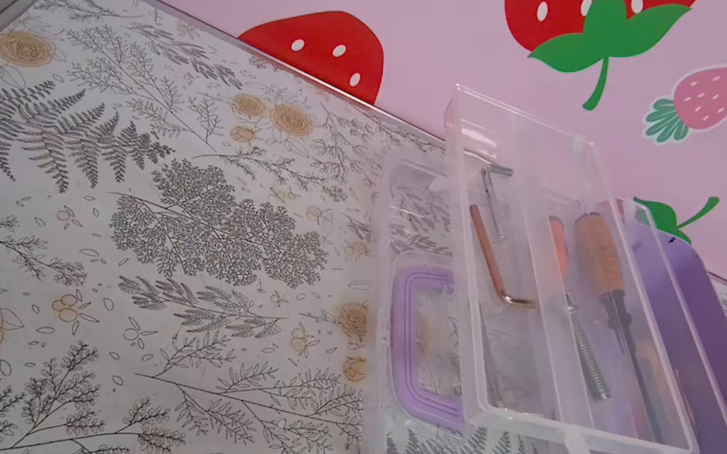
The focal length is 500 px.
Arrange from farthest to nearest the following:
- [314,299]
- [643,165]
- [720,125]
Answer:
1. [643,165]
2. [720,125]
3. [314,299]

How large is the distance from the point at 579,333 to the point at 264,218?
24.5 centimetres

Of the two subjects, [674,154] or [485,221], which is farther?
[674,154]

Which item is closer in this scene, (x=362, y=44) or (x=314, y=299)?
(x=314, y=299)

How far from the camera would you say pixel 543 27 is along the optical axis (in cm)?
50.8

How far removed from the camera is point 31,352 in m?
0.28

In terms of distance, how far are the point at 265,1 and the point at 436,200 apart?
0.841 feet

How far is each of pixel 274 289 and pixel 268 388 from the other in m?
0.07

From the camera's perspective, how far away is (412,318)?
0.39m

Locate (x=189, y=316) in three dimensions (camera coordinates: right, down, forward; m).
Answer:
(-0.116, 0.056, 0.327)

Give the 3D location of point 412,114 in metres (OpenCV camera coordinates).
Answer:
(0.056, -0.116, 0.587)

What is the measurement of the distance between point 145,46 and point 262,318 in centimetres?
27.5

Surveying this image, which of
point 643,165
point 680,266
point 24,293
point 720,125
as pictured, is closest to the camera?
point 24,293

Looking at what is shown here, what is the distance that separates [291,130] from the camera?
47.9 centimetres

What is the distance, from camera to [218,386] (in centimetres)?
30.4

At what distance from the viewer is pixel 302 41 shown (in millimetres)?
556

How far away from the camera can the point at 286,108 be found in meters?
0.49

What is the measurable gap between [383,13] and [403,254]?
23.7 cm

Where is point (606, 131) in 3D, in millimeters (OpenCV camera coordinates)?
(266, -94, 561)

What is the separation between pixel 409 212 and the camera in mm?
470

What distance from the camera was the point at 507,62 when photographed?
53.5 centimetres

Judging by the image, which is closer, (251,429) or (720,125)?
(251,429)

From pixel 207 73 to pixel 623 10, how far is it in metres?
0.39
